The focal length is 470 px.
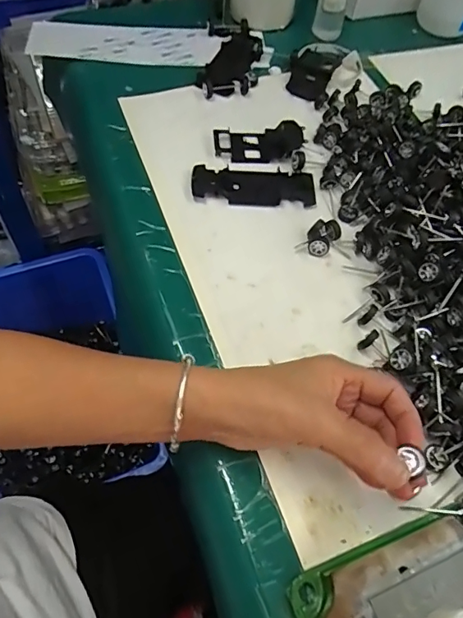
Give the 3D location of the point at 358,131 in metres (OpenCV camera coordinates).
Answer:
(0.140, -0.195, 0.517)

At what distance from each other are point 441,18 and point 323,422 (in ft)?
2.17

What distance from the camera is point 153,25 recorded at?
608 mm

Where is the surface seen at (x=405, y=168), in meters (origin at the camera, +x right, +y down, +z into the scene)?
(0.177, -0.143, 0.477)

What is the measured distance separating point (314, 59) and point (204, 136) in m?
0.21

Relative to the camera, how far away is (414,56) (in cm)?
63.0

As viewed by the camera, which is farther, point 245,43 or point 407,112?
point 245,43

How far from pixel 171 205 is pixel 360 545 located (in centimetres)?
33.3

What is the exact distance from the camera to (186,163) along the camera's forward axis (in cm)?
48.4

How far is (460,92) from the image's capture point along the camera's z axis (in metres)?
0.59

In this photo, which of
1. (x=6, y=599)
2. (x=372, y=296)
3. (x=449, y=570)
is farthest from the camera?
(x=372, y=296)

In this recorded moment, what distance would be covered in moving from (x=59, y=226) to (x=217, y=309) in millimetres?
675

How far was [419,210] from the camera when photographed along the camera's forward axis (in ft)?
1.43

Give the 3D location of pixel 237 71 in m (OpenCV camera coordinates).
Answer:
(0.008, -0.291, 0.577)

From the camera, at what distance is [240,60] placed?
59.0cm

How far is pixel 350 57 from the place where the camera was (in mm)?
596

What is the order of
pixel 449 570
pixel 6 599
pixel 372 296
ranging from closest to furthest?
1. pixel 449 570
2. pixel 6 599
3. pixel 372 296

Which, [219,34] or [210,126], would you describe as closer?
[210,126]

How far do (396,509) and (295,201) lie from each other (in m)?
0.29

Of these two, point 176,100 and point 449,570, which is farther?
point 176,100

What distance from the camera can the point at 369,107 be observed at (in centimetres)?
55.2

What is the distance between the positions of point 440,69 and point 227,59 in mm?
275

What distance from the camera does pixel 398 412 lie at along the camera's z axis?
300 mm
